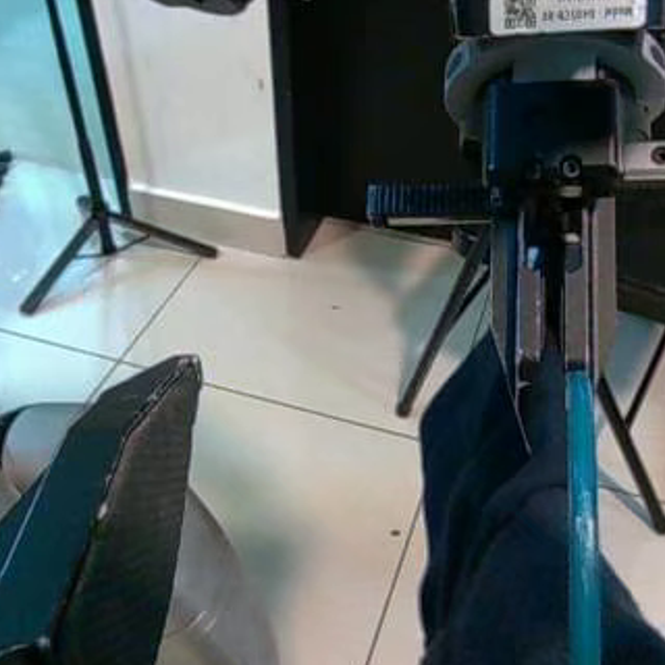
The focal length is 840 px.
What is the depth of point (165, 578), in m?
0.094
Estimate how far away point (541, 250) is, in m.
0.234
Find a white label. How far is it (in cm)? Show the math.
Pixel: (582, 7)
Opposite edges: (488, 13), (646, 5)
Size in the image = sqrt((646 - 488)**2 + (13 - 5)**2) = 158 px
Physical size ~ 4.1 cm
Depth = focal length * physical size / size in the image = 840 * 4.1 / 158 = 21.8 cm
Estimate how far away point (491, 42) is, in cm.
23.7
